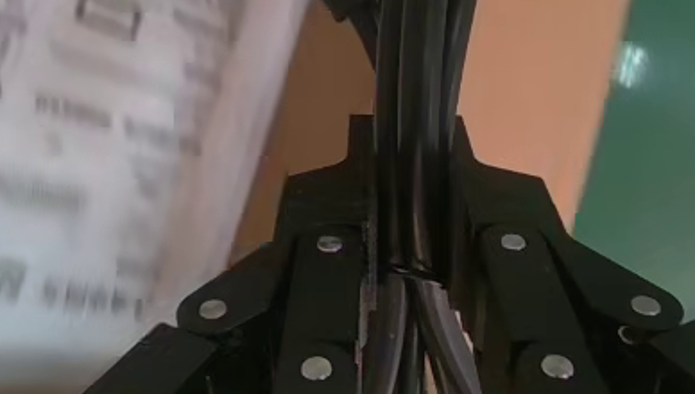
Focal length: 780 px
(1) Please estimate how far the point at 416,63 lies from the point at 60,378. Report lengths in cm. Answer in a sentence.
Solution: The actual distance between the point at 416,63 and the point at 60,378 is close to 17.5 centimeters.
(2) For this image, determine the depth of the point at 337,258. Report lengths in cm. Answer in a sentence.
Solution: From the viewpoint of this photo, the point at 337,258 is 11.1 centimeters away.
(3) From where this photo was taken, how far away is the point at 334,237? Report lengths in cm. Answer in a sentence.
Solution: The distance between the lens and the point at 334,237 is 11.6 centimeters.
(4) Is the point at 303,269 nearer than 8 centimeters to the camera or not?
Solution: no
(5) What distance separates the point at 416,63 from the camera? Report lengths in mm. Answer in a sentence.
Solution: The depth of the point at 416,63 is 129 millimeters.
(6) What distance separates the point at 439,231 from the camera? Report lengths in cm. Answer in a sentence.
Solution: The estimated depth of the point at 439,231 from the camera is 13.5 centimeters.
